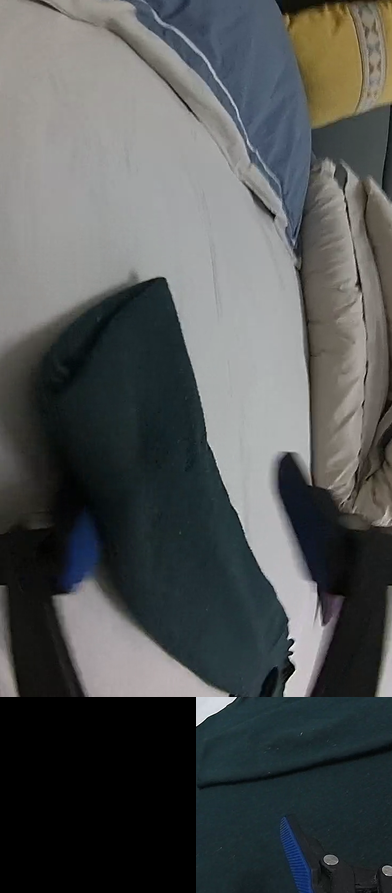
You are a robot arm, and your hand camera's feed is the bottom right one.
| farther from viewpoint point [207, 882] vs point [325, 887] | point [207, 882] |
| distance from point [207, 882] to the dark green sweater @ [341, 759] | 202 millimeters |
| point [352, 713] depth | 236 millimeters |
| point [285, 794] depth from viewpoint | 225 millimeters |
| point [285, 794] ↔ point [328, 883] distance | 153 millimeters |
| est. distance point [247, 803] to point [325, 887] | 179 millimeters |
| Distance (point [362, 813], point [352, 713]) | 127 millimeters |
